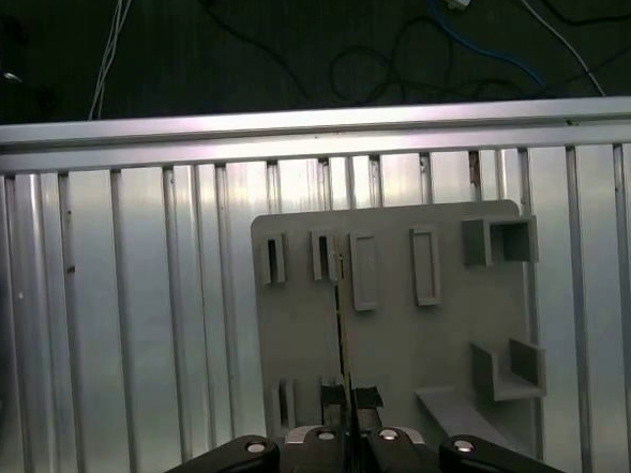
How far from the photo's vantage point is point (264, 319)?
323 mm

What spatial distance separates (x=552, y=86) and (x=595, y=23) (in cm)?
22.8

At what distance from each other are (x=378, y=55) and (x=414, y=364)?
1047 millimetres

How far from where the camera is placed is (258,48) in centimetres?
116.9

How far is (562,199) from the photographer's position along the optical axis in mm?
335

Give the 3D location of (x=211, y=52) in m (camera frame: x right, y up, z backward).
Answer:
(-0.284, 0.503, -1.167)

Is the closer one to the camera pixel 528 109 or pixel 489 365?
pixel 489 365

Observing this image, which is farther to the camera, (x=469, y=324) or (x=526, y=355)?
(x=469, y=324)

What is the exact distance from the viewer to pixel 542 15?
46.95 inches

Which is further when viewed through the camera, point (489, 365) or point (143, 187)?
point (143, 187)

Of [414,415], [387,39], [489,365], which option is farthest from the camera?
[387,39]

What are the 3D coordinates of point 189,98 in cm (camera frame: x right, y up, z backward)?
(-34.5, 37.5, -116.3)

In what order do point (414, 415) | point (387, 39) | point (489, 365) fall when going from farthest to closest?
point (387, 39) > point (414, 415) > point (489, 365)

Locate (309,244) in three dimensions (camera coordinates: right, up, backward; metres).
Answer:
(-0.005, -0.006, -0.323)

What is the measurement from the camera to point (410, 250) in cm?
32.4

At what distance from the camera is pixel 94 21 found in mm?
1169

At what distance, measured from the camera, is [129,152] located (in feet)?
1.07

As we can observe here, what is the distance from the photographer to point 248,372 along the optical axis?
0.33 m

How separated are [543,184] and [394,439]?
292 mm

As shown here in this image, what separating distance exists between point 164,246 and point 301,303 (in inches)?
4.50

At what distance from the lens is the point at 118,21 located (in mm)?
1169

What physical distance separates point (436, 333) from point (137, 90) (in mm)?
1123

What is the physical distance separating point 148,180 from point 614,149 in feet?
1.23
